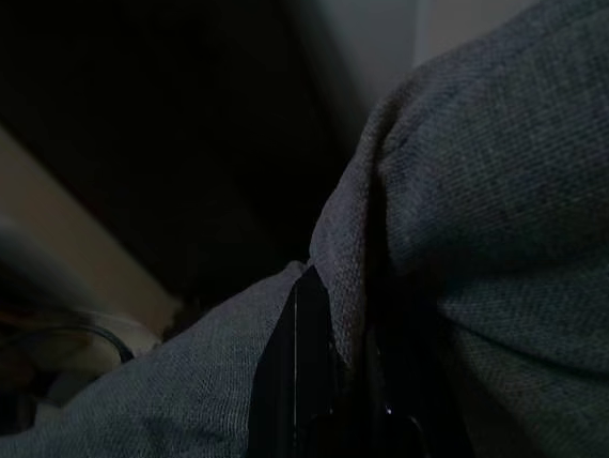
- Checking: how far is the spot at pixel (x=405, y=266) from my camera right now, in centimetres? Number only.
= 8.3
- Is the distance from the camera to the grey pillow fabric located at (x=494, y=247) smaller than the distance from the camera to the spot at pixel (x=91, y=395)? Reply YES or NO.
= YES
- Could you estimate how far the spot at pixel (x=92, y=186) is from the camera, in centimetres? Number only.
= 83.3
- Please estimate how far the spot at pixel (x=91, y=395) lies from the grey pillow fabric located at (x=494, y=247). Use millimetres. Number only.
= 123
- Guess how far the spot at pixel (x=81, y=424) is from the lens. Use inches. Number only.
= 4.8
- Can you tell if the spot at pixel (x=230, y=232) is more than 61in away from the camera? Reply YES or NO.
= NO
